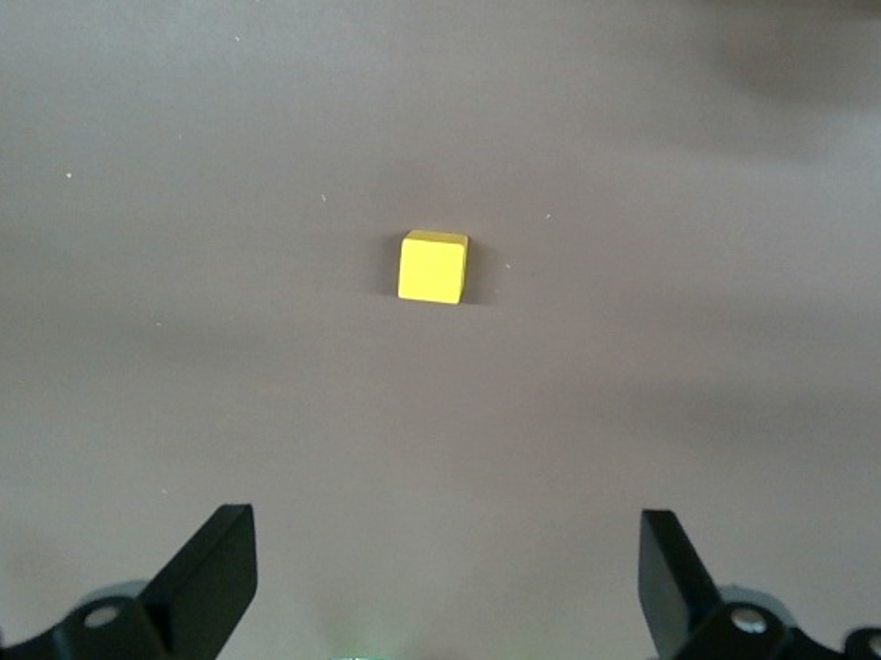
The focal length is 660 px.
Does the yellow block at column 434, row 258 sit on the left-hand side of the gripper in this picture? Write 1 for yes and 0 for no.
1
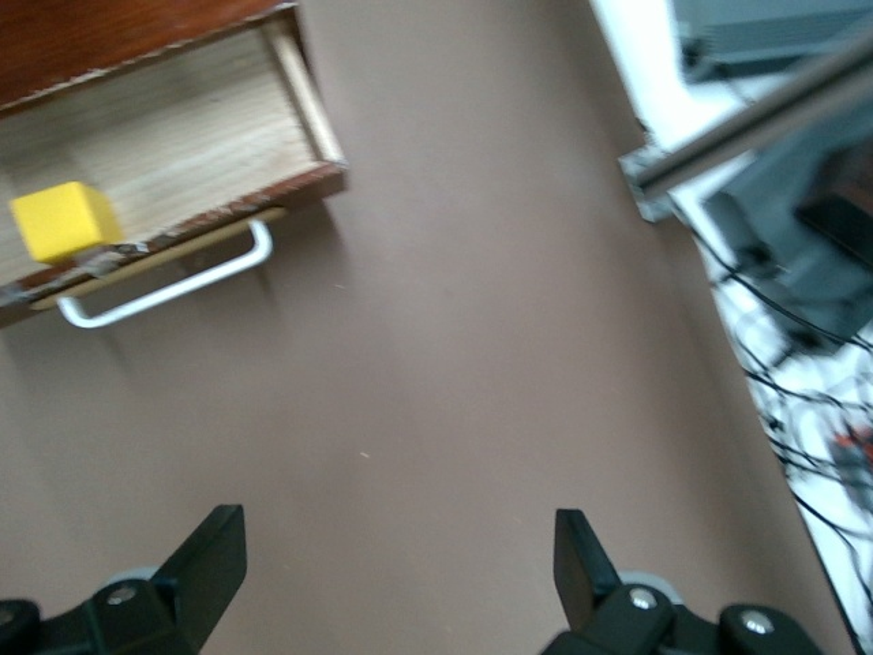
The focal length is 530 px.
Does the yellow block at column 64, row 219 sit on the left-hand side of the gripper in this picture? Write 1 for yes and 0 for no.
1
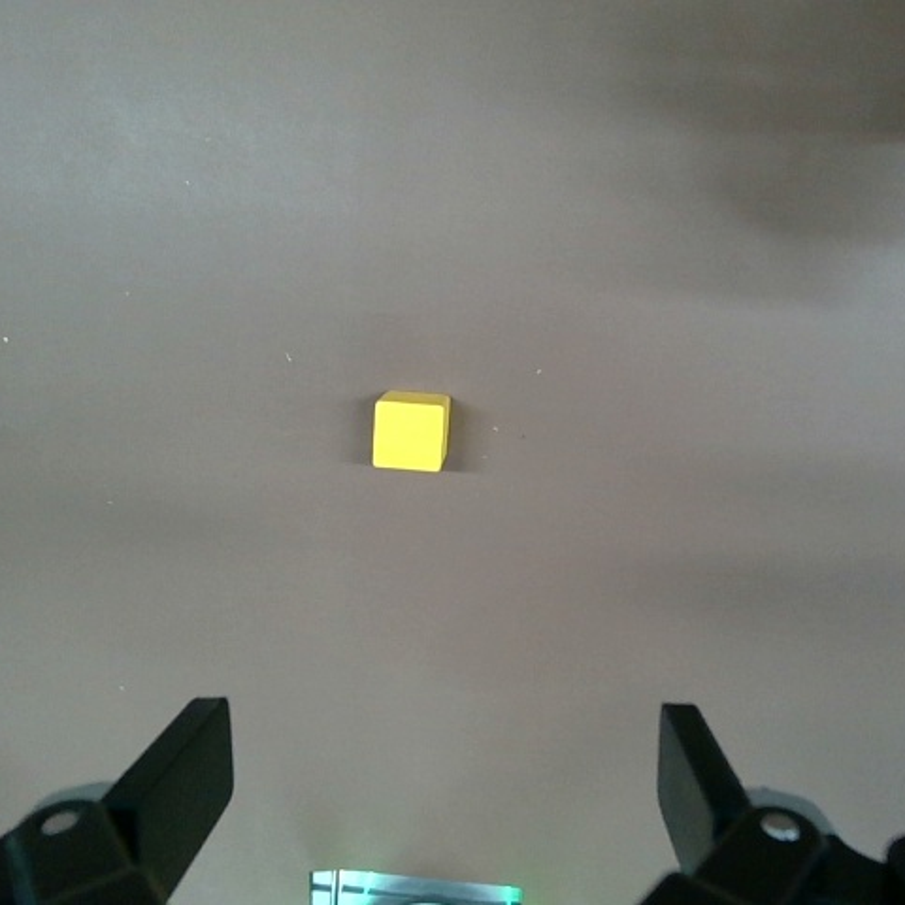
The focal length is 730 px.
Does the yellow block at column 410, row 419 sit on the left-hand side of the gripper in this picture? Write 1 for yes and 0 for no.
1
